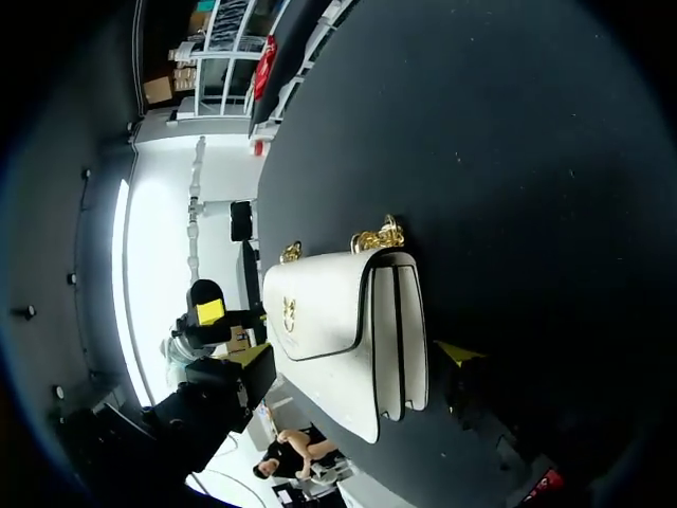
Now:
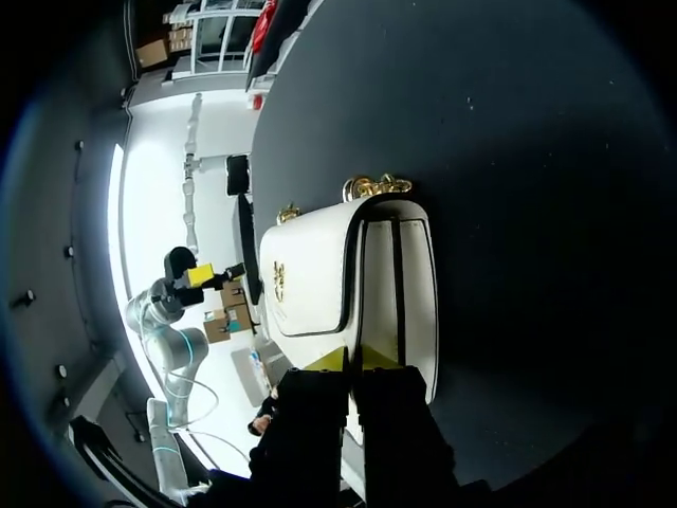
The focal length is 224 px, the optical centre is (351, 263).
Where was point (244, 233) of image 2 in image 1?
[249, 278]
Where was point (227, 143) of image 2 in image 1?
[231, 188]
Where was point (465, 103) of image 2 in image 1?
[455, 158]
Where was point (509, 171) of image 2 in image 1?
[491, 212]
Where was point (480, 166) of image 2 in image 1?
[467, 211]
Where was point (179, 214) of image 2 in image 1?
[183, 257]
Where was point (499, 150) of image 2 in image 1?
[482, 195]
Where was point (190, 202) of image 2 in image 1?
[195, 246]
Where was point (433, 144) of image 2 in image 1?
[426, 194]
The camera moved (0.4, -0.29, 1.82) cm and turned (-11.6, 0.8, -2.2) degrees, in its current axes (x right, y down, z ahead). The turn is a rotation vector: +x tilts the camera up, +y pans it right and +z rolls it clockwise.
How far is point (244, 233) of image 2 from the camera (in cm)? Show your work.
In image 1: (249, 278)
Lens distortion: too large to triangulate
Estimated depth ~ 121.5 cm
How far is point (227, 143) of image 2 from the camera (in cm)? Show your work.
In image 1: (231, 188)
Lens distortion: too large to triangulate
Estimated depth ~ 245.6 cm
